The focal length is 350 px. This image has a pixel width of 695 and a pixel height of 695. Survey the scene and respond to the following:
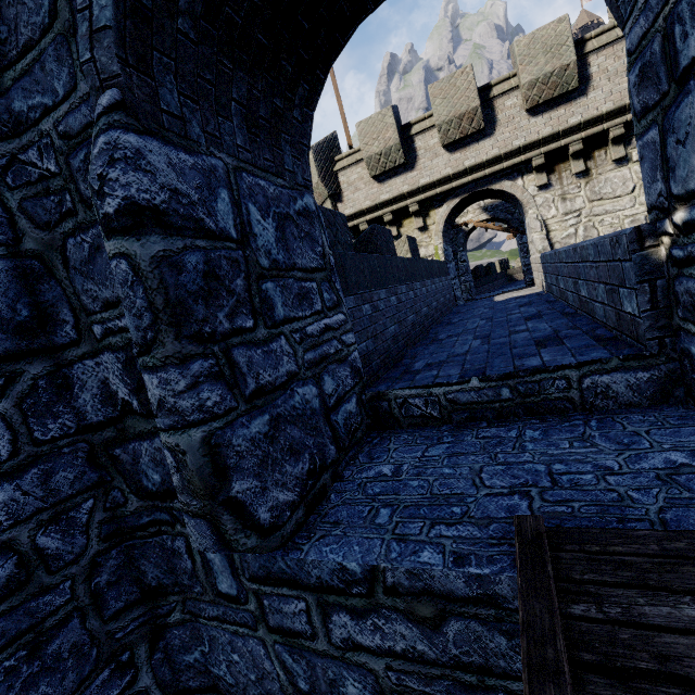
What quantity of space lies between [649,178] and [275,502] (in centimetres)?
364

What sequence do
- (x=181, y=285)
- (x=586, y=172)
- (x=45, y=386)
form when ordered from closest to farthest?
1. (x=181, y=285)
2. (x=45, y=386)
3. (x=586, y=172)

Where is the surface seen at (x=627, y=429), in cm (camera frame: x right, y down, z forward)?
(216, 63, 269)

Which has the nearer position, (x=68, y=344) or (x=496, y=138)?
(x=68, y=344)

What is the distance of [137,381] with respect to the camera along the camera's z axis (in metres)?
2.55

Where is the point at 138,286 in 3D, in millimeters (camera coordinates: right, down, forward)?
(-1174, -345, 1951)

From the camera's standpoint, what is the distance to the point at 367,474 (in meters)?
3.11

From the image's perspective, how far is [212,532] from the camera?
2.15 meters

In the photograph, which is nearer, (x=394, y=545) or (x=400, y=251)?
(x=394, y=545)

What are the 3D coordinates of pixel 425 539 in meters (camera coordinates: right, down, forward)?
(0.48, 1.18, 2.13)

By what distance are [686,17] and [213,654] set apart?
5.33 metres

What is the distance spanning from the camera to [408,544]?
2.13m

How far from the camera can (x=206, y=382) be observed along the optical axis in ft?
6.80

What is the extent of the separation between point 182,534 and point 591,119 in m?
13.6

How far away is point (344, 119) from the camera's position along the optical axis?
13.6 metres

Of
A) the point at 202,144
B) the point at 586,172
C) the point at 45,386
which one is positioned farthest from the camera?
the point at 586,172

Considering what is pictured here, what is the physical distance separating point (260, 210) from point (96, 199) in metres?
1.19

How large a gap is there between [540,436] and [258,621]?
104 inches

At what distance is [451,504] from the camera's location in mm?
2389

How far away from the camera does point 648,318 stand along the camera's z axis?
282 centimetres

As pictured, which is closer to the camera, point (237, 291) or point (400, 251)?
point (237, 291)

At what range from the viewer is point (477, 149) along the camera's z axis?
36.8ft

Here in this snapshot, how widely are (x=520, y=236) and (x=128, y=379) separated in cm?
2014
